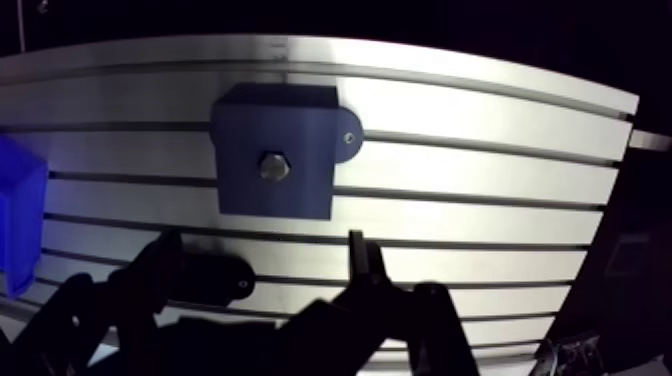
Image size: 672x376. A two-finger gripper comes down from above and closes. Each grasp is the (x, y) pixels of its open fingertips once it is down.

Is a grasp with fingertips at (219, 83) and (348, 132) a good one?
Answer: Yes

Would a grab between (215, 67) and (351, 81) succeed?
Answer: No

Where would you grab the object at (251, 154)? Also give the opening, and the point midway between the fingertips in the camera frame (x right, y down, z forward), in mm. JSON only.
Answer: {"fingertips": [[216, 89], [347, 132]], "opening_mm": 90, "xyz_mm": [-32, -57, 240]}

